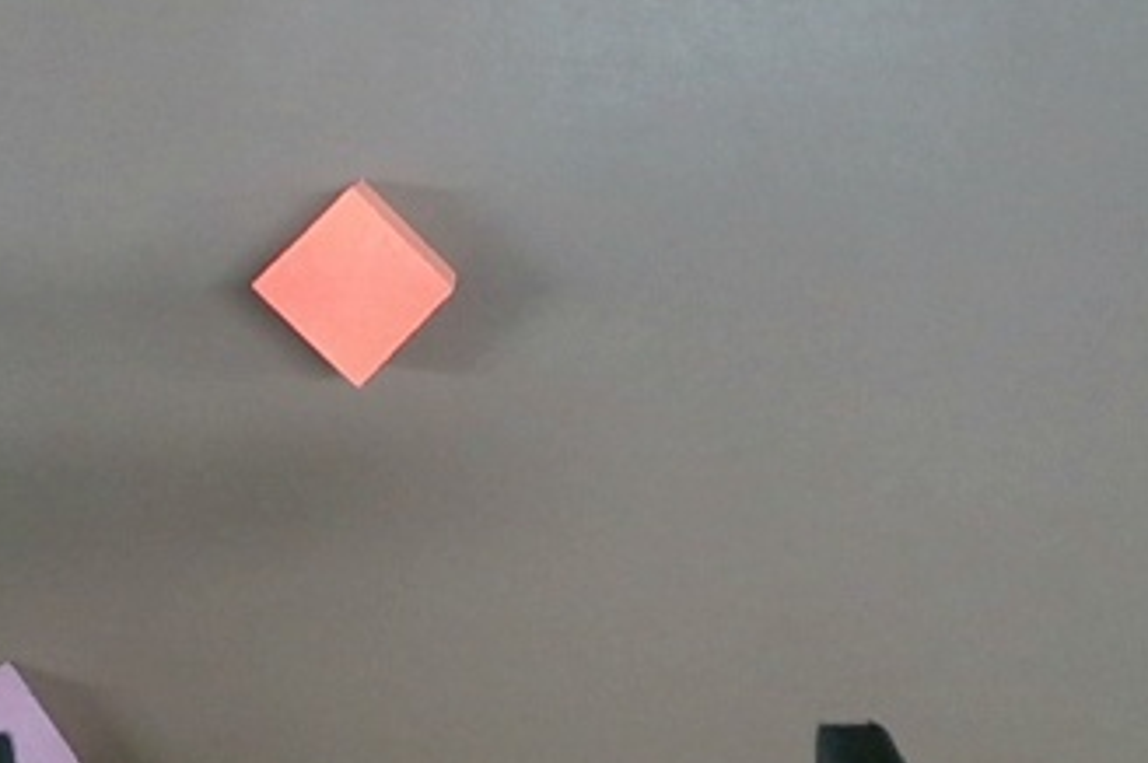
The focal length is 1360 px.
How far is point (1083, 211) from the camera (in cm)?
62.3
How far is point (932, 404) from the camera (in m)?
0.635
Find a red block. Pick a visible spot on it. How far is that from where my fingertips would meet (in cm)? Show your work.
Where the fingertips would meet: pixel (423, 747), depth ≈ 16.4 cm
Red block: pixel (358, 281), depth ≈ 57.5 cm
Ahead = object depth − fingertip depth = 57.5 − 16.4 = 41.1 cm
Right of the fingertips ≈ -5.4 cm
Down from the fingertips ≈ -4.8 cm
Straight-line distance = √(ahead² + right² + down²) = √(41.1² + (-5.4)² + (-4.8)²) = 41.7 cm
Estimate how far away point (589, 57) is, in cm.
61.2
